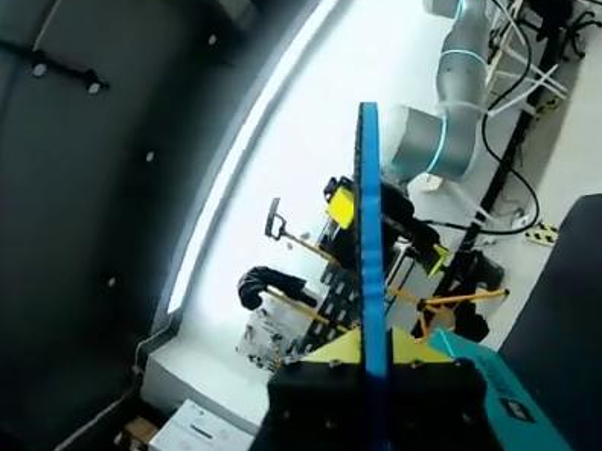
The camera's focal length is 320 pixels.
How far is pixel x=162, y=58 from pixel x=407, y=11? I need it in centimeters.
254.4 centimeters
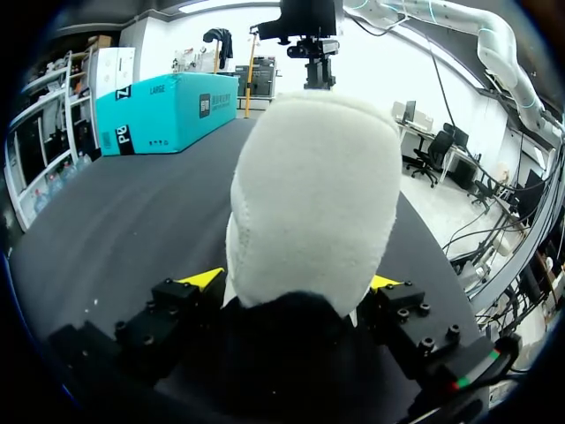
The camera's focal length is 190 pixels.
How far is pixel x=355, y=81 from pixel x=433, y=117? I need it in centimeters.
188.6 centimeters
